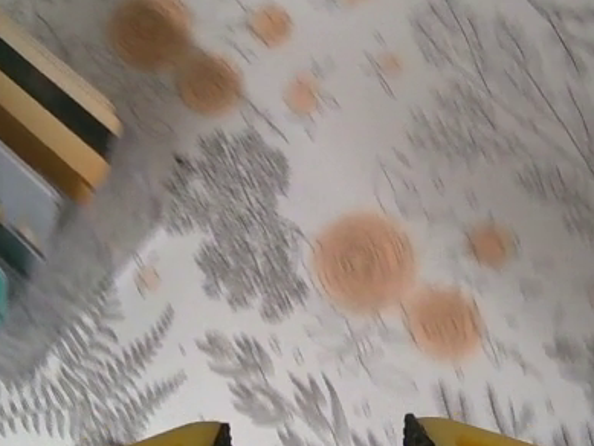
estimated depth of the tray at (84, 260) (cm): 25.2
estimated depth of the spot at (242, 261) (cm): 25.6
estimated depth of the spot at (419, 333) (cm): 24.4
estimated depth of the spot at (480, 338) (cm): 24.2
estimated depth of the spot at (205, 338) (cm): 25.2
